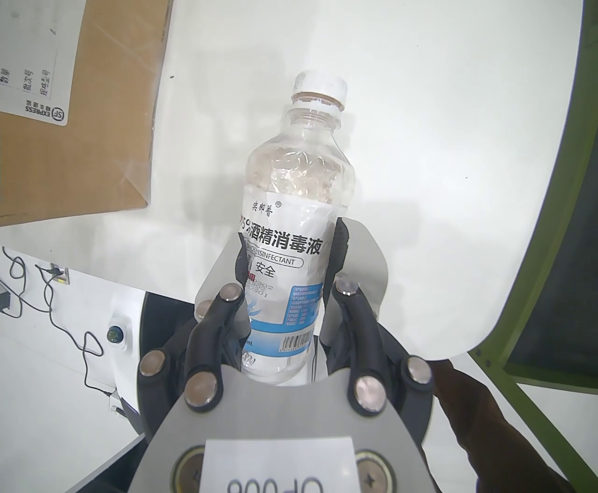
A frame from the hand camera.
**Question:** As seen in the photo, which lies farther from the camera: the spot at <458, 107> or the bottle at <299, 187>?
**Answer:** The spot at <458, 107> is farther.

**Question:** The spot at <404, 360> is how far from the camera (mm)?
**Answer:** About 69 mm from the camera.

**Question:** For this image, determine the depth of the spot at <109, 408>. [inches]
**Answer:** It's about 47.1 in away.

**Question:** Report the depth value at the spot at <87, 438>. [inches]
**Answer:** It's 51.5 in away.

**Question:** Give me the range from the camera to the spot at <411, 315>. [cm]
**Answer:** 17.6 cm from the camera.

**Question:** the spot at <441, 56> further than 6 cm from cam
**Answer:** Yes

